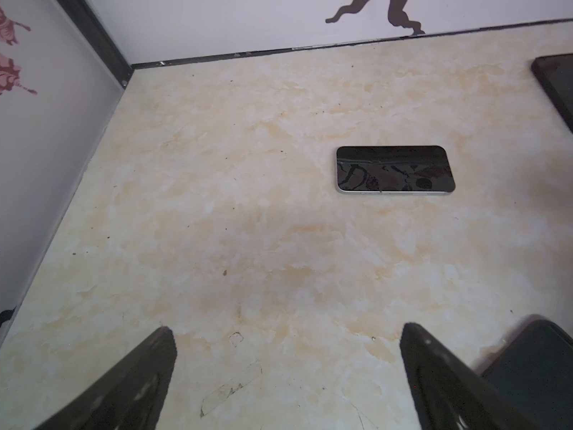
Because of the case seen at (551, 375), which side of the frame is the safe lane, left or right?

Left.

If the robot turned its wrist camera as little as possible so that the case seen at (551, 375) just slipped out of view, would it turn left or right?

Left.

Pulling the phone toward the side edge of the photo it's closest to: left or right?

Right.

